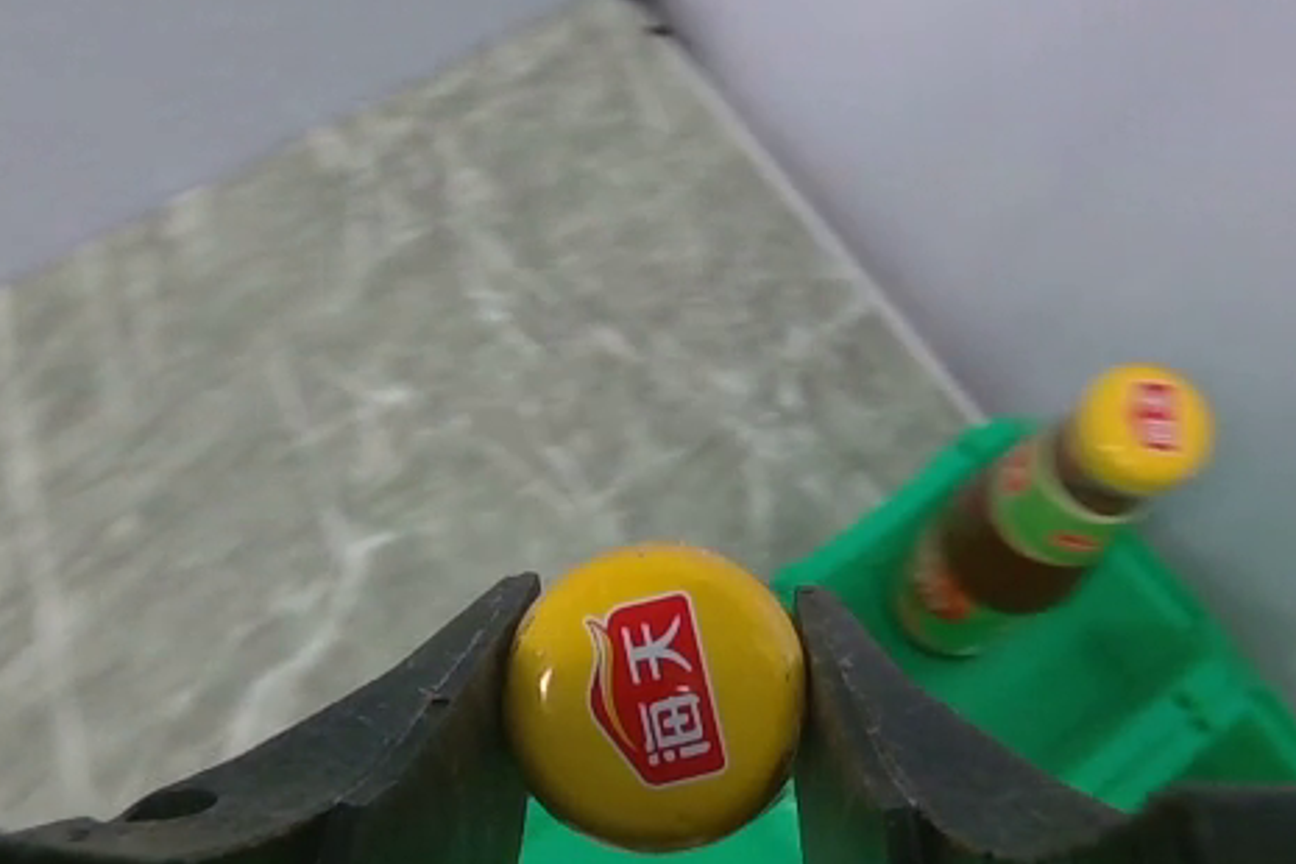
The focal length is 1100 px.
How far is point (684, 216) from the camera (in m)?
0.515
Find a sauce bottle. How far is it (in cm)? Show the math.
Position in the image: (1035, 519)
Edges: (999, 457), (1097, 560)
Size in the image = √((1097 − 999)² + (560 − 457)²) = 142 px
Actual size ≈ 4.2 cm
Depth = focal length × actual size / size in the image = 1100 × 4.2 / 142 = 32.5 cm
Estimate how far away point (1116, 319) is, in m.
0.420
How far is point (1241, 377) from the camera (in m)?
0.382
